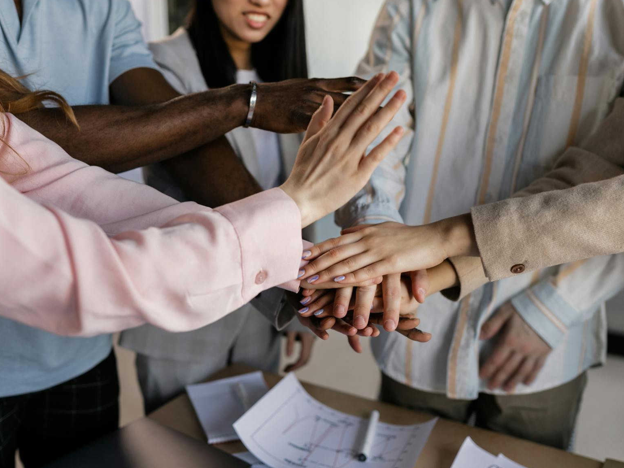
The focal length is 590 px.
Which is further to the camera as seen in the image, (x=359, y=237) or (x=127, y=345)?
(x=127, y=345)

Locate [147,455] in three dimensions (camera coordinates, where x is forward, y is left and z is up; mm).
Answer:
(1027, 290, -391)

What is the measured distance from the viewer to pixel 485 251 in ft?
3.07

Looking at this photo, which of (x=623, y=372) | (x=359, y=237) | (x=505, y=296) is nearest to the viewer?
(x=359, y=237)

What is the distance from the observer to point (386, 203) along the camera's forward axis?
116 cm

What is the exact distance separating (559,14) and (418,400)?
2.90 feet

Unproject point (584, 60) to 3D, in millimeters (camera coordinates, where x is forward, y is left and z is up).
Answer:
(1177, -535, 341)

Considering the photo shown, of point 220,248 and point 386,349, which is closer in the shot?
point 220,248

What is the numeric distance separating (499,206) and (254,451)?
1.94 ft

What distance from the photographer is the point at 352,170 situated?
2.43 feet

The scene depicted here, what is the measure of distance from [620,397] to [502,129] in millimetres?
2227

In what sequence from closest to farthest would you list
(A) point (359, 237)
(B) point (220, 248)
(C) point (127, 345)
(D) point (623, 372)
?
(B) point (220, 248)
(A) point (359, 237)
(C) point (127, 345)
(D) point (623, 372)

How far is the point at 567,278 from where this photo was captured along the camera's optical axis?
1.19 metres

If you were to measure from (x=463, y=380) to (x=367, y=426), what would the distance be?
0.87 ft

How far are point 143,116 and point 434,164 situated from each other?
0.62 metres

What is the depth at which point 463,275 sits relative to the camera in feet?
3.39

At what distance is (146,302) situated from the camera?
57 cm

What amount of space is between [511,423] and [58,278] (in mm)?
1110

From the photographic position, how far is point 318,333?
0.98m

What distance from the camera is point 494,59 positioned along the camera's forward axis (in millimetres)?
1222

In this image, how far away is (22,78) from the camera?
971mm

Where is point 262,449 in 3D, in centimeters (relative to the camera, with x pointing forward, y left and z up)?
(104, 9, -38)

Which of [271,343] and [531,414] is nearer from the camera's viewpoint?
[531,414]
